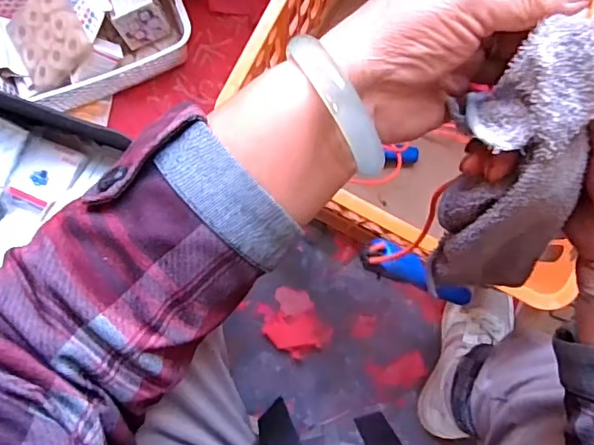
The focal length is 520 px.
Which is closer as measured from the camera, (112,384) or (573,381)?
(112,384)

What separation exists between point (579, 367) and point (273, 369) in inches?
21.40

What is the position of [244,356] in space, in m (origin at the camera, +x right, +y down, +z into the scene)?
(-0.080, 0.196, 0.775)

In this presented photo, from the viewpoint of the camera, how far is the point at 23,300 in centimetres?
23.6

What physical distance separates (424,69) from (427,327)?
620 mm

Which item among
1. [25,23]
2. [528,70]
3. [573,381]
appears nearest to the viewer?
[528,70]

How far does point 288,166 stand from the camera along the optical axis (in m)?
0.24

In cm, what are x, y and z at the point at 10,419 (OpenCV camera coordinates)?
(-11.6, 7.9, 20.7)

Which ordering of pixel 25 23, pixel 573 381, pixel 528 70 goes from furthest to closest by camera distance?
pixel 25 23
pixel 573 381
pixel 528 70

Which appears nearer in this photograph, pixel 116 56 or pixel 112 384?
pixel 112 384

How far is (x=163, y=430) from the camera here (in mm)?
352

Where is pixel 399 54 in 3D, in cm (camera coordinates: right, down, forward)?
(4.3, -7.3, 22.6)

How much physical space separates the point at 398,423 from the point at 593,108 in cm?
65.4

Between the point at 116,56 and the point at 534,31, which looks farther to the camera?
the point at 116,56

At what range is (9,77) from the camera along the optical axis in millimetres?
768

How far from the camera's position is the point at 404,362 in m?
0.79

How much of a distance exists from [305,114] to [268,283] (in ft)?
1.92

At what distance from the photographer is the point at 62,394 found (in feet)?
0.76

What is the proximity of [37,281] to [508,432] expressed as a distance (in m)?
0.39

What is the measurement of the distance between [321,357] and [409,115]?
1.956ft

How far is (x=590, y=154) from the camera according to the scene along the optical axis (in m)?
0.24

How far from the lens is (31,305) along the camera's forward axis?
0.23 meters

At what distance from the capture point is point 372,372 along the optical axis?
790 millimetres
